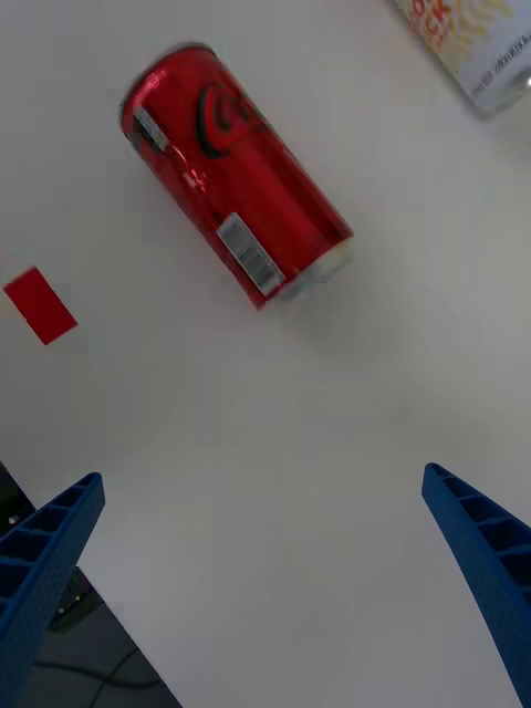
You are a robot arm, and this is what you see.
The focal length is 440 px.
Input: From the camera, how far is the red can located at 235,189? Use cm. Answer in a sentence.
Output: Relative to the camera, the red can located at 235,189 sits at a depth of 16.4 centimeters.
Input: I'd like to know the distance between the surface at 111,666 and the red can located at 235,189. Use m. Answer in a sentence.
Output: The Euclidean distance from the surface at 111,666 to the red can located at 235,189 measures 1.220 meters.
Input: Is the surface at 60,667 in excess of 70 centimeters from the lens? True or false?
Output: True.
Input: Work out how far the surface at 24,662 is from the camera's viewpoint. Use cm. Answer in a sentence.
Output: Looking through the camera, the surface at 24,662 is about 9.3 centimeters away.
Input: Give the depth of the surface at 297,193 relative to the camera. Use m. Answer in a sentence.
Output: The surface at 297,193 lies at roughly 0.166 meters from the camera.
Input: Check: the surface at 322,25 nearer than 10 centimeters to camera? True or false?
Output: False.
